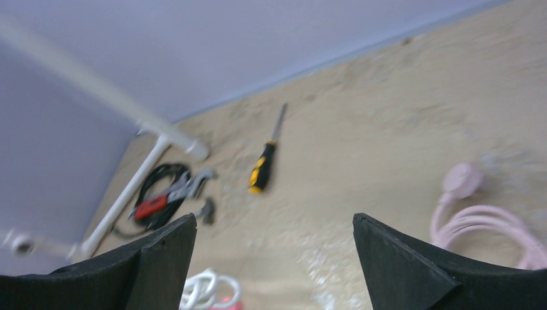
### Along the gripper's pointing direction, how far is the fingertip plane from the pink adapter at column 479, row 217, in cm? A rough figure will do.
Around 7 cm to go.

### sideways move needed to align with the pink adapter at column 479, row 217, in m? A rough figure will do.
I'd say 0.21 m right.

